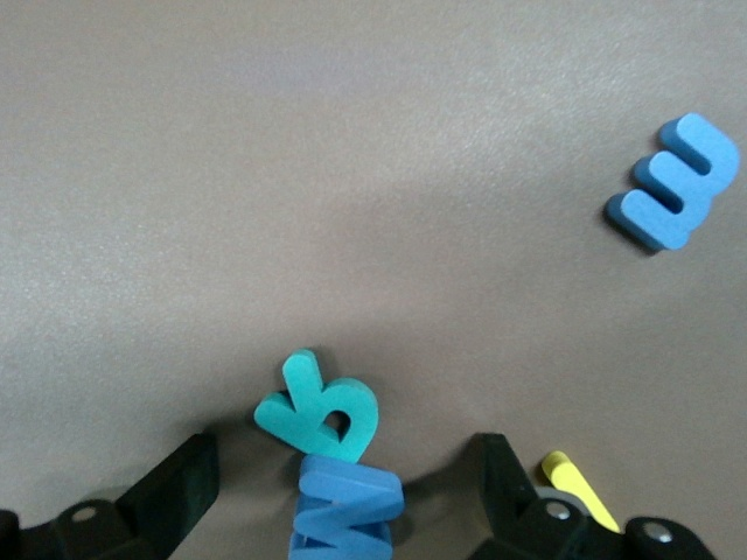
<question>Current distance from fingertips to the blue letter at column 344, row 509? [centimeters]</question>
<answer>3.4 cm</answer>
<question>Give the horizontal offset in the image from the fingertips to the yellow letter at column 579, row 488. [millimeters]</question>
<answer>right by 72 mm</answer>
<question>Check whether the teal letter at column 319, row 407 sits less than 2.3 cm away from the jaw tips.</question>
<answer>no</answer>
